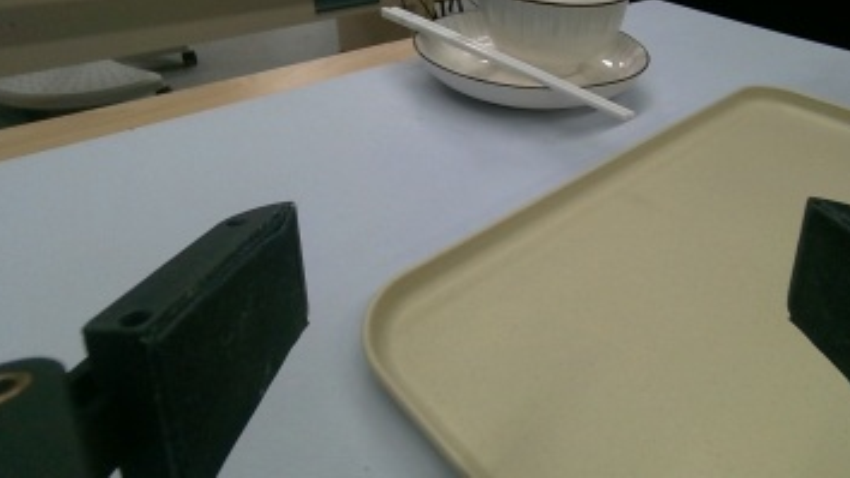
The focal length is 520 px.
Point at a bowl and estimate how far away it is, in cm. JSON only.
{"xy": [553, 22], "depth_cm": 35.8}
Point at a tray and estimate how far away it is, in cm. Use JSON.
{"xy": [589, 351], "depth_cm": 19.3}
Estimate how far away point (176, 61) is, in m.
1.808
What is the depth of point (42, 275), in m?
0.213
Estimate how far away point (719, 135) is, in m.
0.353
